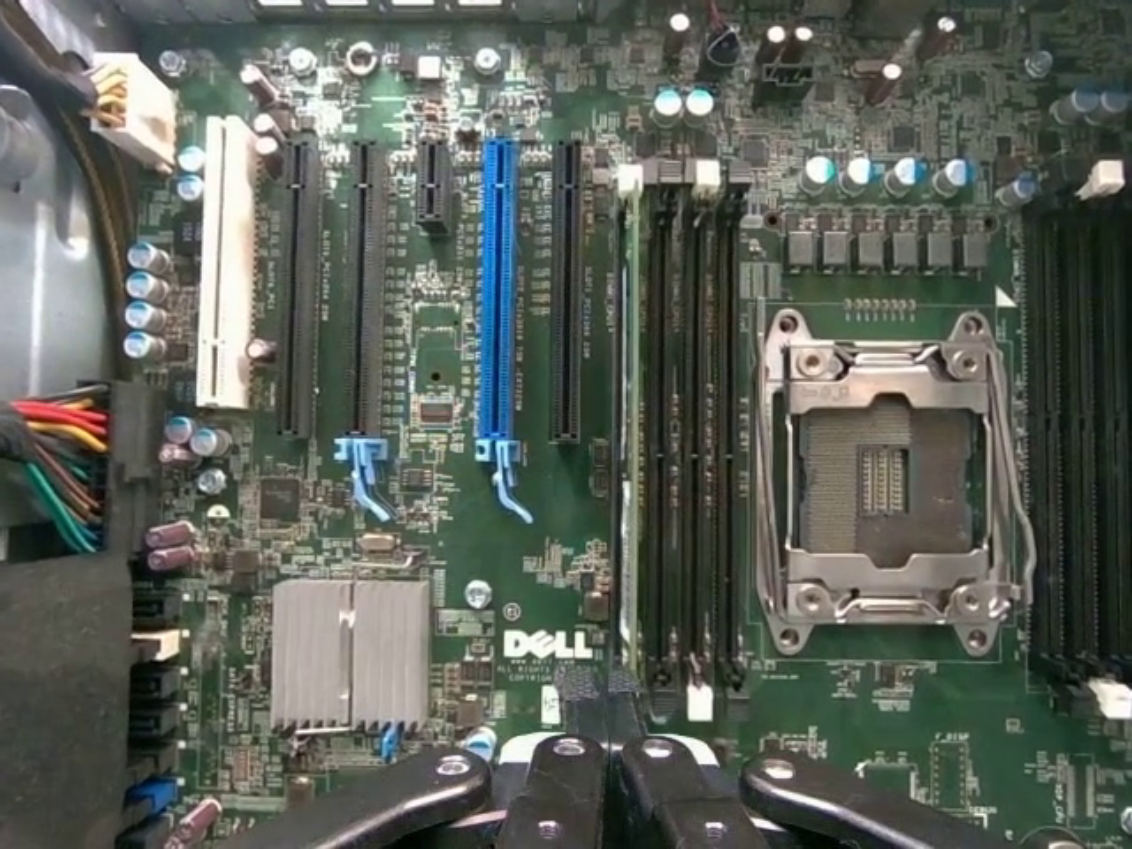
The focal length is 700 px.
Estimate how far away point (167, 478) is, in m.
0.215
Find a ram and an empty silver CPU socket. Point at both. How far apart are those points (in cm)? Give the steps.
Ram: at (623, 427), depth ≈ 20.1 cm
Empty silver CPU socket: at (879, 467), depth ≈ 21.0 cm
Difference in the image plane ≈ 7.9 cm
Depth difference = 21.0 - 20.1 = 0.9 cm
Distance = sqrt(difference in the image plane^2 + depth difference^2) = sqrt(7.9^2 + 0.9^2) = 8.0 cm
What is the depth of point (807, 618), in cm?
20.5
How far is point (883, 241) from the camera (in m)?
0.213
